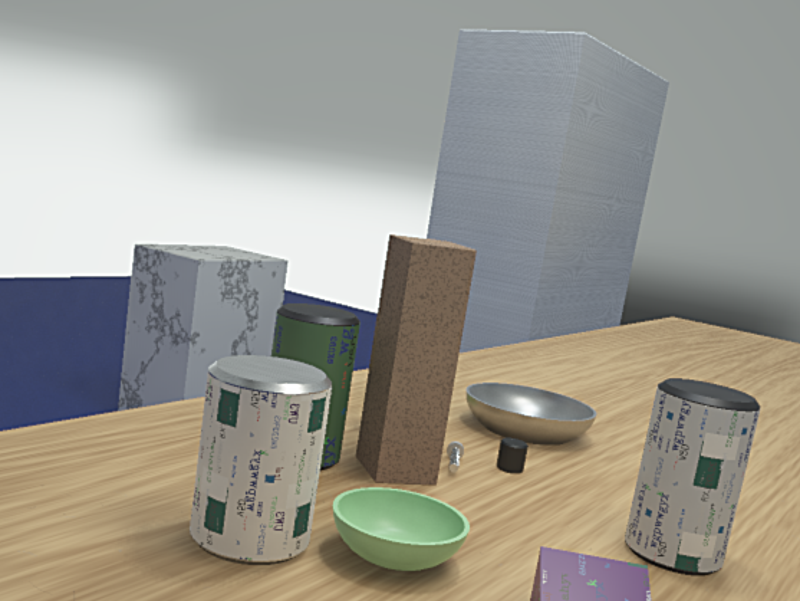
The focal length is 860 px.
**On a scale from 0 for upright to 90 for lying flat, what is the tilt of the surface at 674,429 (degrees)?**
0

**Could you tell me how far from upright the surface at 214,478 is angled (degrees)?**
0

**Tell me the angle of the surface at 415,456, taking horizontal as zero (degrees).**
90

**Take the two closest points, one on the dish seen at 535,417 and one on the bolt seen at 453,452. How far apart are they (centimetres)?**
8.4

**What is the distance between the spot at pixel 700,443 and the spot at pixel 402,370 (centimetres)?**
21.3

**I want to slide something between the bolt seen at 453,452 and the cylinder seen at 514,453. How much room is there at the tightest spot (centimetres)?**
2.9

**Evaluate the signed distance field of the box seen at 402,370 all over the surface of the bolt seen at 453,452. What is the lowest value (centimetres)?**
1.9

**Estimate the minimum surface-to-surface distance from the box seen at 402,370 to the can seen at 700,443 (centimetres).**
14.5

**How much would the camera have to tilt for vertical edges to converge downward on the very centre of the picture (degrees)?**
82

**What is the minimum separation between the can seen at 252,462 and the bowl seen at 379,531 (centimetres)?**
1.2

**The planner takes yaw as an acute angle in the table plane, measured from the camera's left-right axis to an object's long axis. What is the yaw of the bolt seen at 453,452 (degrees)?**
85

